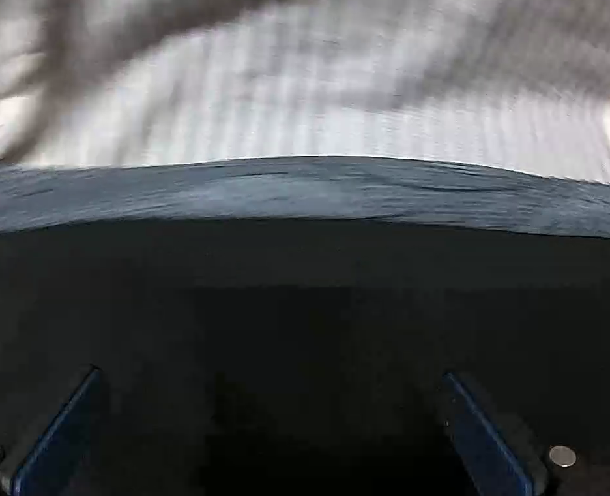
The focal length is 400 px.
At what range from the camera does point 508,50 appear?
0.207 metres

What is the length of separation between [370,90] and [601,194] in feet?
0.490

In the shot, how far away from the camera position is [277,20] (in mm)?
202

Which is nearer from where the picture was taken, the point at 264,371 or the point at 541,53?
the point at 264,371

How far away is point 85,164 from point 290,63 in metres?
0.128

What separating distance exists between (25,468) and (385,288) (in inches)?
5.71

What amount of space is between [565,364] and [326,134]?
167 mm

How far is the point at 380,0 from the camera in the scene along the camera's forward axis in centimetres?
19.0

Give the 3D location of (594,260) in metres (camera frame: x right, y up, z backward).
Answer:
(0.158, -0.006, -0.178)

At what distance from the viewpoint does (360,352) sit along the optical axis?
15.9 centimetres

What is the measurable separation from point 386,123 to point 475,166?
0.171 feet

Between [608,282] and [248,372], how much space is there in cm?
19.3

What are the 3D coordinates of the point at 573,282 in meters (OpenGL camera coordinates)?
(0.138, -0.017, -0.174)

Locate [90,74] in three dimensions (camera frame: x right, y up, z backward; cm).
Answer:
(-13.2, 11.0, -21.0)

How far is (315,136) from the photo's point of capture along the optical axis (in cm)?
19.8

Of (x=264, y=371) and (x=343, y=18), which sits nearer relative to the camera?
(x=264, y=371)

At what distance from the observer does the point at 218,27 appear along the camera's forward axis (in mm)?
204

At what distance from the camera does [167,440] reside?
144 millimetres

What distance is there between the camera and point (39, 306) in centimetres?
15.9

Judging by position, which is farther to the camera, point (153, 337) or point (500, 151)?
point (500, 151)

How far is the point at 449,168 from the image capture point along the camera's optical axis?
7.20 inches
